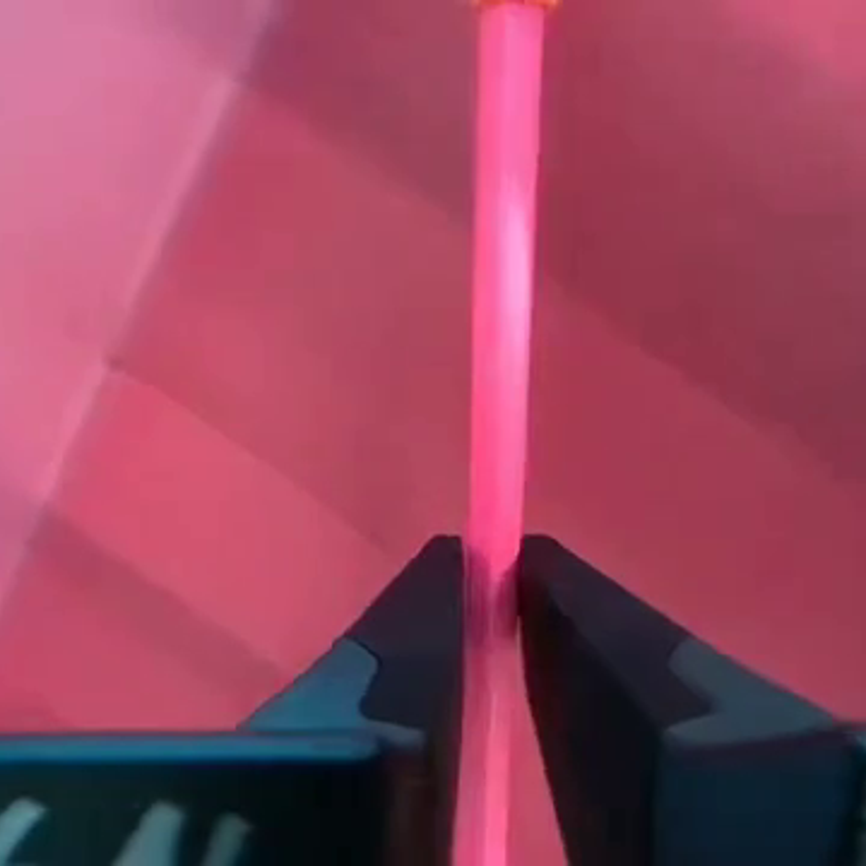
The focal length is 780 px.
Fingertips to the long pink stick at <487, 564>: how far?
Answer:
0.7 centimeters.
